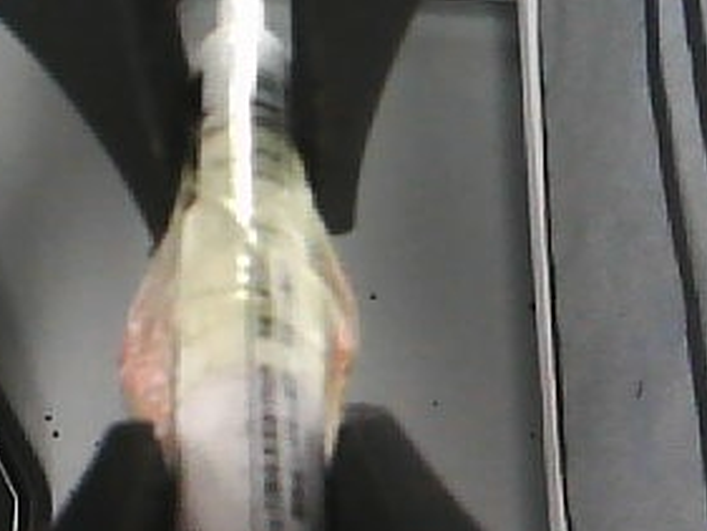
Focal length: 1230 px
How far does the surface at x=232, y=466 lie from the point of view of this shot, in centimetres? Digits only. 10.7
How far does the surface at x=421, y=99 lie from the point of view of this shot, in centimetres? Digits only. 118.1
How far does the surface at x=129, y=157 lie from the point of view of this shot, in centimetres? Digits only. 13.8
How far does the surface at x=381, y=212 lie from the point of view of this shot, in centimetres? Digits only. 114.3
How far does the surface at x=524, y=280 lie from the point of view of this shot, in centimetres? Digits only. 114.1
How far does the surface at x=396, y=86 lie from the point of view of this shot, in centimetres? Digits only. 118.7
